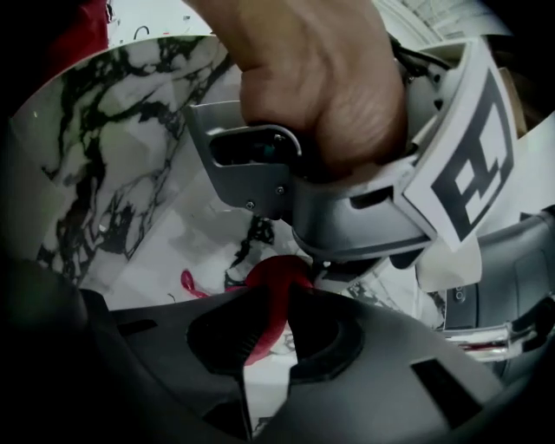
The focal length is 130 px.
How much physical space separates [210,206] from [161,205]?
60mm

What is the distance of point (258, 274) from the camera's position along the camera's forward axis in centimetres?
9.8

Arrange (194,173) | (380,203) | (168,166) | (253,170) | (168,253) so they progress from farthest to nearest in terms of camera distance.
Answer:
(194,173), (168,253), (168,166), (253,170), (380,203)

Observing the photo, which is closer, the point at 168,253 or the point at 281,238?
the point at 168,253

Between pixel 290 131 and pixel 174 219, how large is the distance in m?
0.160

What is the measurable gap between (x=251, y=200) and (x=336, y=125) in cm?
6.7

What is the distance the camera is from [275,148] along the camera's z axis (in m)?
0.073

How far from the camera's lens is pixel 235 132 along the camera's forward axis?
68 mm

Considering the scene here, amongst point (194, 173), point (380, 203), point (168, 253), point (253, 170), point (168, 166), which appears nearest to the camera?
point (380, 203)

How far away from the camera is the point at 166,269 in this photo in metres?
0.116

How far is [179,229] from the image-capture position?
0.136 metres

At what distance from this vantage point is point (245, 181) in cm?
7.9

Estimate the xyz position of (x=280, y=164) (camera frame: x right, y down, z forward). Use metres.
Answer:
(0.001, -0.029, 0.065)

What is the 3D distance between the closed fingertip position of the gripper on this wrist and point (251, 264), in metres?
0.067

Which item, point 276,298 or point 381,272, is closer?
point 276,298

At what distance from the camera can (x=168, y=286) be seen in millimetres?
111

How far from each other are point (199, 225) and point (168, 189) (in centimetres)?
5.7

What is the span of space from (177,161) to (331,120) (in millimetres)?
144

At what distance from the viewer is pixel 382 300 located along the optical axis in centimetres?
14.6

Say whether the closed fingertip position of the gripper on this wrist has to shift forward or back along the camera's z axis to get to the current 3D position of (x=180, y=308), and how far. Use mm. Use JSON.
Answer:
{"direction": "back", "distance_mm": 66}

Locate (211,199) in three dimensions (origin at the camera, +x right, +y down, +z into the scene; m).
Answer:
(-0.093, -0.027, 0.166)

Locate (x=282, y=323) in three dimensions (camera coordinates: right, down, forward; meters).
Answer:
(0.002, 0.070, 0.074)

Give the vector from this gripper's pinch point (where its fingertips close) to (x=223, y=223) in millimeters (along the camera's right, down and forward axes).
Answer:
(-67, -49, 58)

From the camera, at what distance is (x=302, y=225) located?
63mm

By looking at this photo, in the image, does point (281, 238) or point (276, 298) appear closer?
point (276, 298)

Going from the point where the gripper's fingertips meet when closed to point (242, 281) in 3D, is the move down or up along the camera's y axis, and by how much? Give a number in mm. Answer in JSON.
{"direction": "down", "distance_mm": 25}

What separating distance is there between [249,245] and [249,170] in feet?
0.397
